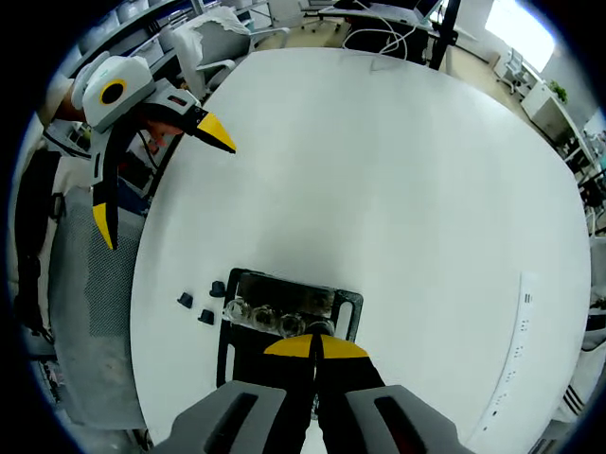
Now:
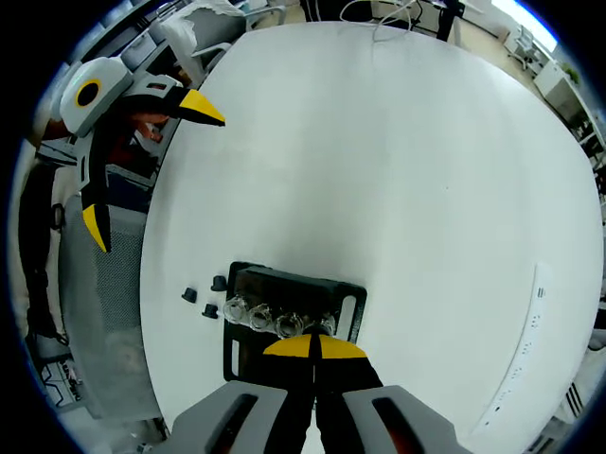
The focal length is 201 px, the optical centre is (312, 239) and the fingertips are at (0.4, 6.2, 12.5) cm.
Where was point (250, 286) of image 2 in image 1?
[253, 287]
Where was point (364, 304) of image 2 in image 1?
[360, 309]
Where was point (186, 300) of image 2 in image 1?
[181, 304]
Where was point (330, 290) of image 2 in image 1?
[331, 291]
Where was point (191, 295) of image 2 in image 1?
[187, 300]
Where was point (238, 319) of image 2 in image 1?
[238, 319]
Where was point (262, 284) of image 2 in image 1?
[265, 285]
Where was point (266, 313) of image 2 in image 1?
[269, 313]
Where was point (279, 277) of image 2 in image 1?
[281, 280]
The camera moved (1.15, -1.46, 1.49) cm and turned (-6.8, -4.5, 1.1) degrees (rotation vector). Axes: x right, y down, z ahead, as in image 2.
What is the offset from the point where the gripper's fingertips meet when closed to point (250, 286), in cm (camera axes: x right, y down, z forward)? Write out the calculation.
In image 1: (253, 287)
Lens distortion: small
Corrected for the turn = (253, 287) rotated by (6.8, 4.5, -1.1) degrees = (272, 263)
Shift in y = 263 - 286 = -23 px
Pixels from centre = 263 - 239 = 24 px
Depth = (focal length · move down - pixels from centre · move ahead) / shift = (201 · (-1.46) - 24 · 1.49) / (-23) = (-293.46 - 35.76) / (-23) = -329.22 / (-23) = 14.3 cm
Right of the camera ≈ -4.6 cm
Down from the camera ≈ 3.5 cm
From the fingertips = (right, down, depth) - fingertips = (-4.6, 3.5, 14.3) - (0.4, 6.2, 12.5) = (-5.0, -2.7, 1.8) cm
Between the fingers? no
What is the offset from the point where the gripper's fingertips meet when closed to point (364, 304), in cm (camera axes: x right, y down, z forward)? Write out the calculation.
In image 1: (360, 309)
Lens distortion: small
Corrected for the turn = (360, 309) rotated by (6.8, 4.5, -1.1) degrees = (376, 283)
Shift in y = 283 - 304 = -21 px
Pixels from centre = 283 - 239 = 44 px
Depth = (focal length · move down - pixels from centre · move ahead) / shift = (201 · (-1.46) - 44 · 1.49) / (-21) = (-293.46 - 65.56) / (-21) = -359.02 / (-21) = 17.1 cm
Right of the camera ≈ 4.7 cm
Down from the camera ≈ 5.8 cm
From the fingertips = (right, down, depth) - fingertips = (4.7, 5.8, 17.1) - (0.4, 6.2, 12.5) = (4.3, -0.4, 4.6) cm
Between the fingers? no
